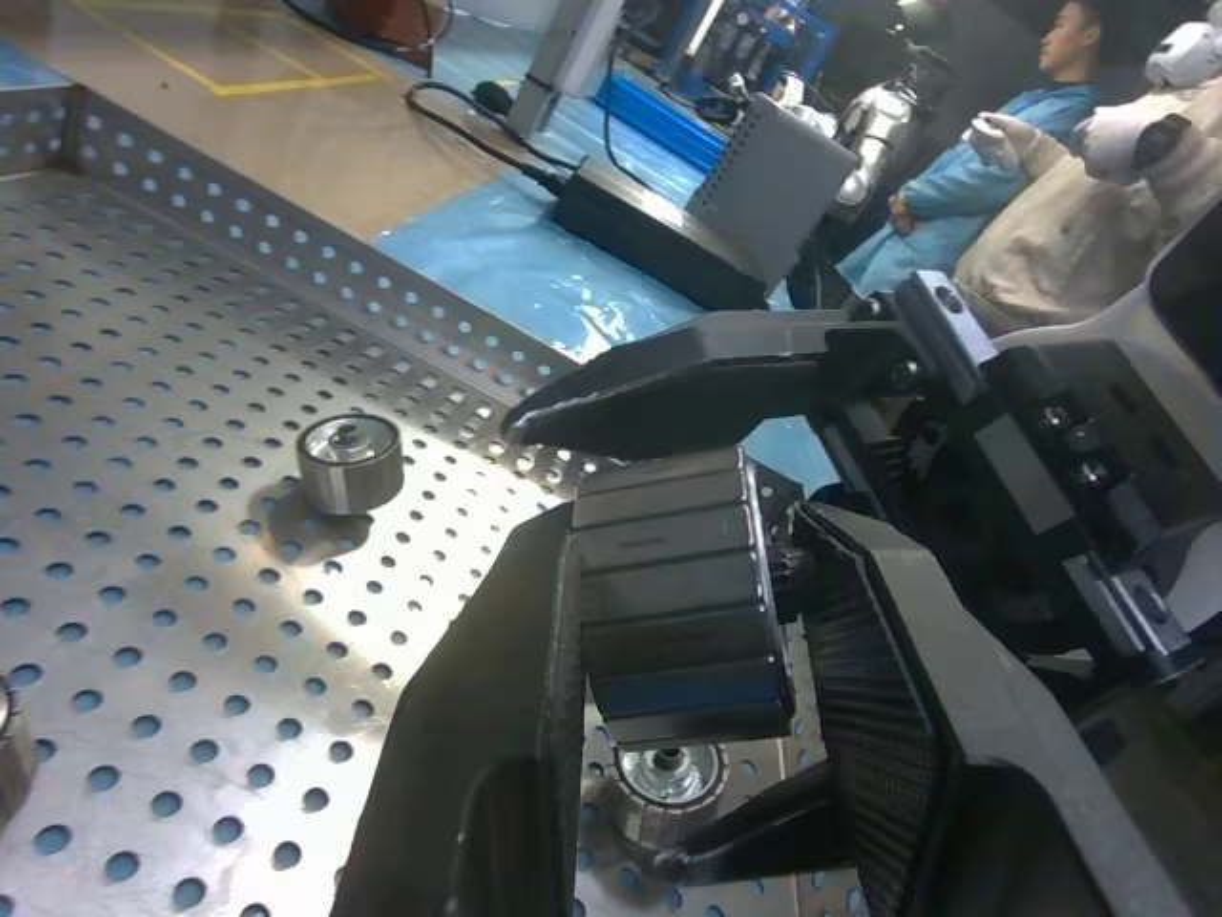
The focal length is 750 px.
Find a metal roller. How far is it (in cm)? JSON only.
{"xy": [350, 457], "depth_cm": 25.1}
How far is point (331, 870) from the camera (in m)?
0.17
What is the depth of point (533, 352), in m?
0.37
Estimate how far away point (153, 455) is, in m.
0.24
